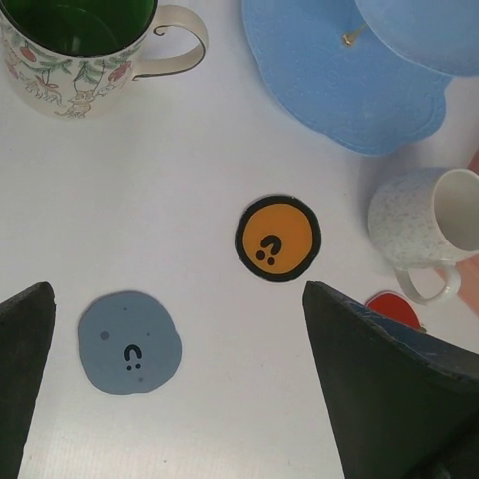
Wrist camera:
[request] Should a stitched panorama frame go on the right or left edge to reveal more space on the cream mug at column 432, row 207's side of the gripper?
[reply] Right.
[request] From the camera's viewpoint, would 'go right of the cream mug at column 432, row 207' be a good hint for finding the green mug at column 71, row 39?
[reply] No.
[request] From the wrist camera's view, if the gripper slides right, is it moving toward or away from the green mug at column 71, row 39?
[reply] Away from.
